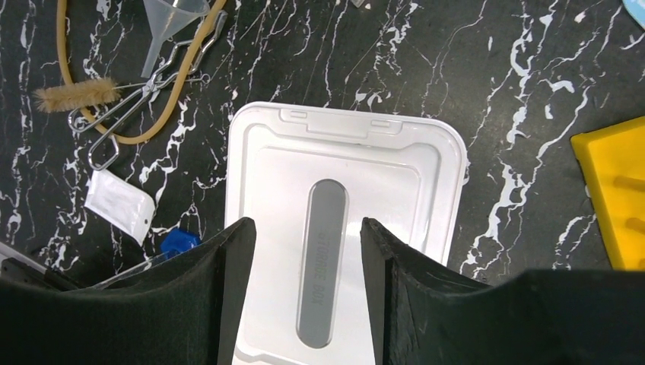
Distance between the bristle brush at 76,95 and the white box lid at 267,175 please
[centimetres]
~23.3 centimeters.

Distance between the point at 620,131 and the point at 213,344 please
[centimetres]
~28.8 centimeters.

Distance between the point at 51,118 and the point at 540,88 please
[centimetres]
~52.1 centimeters.

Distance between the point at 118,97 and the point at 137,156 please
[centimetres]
~6.6 centimeters.

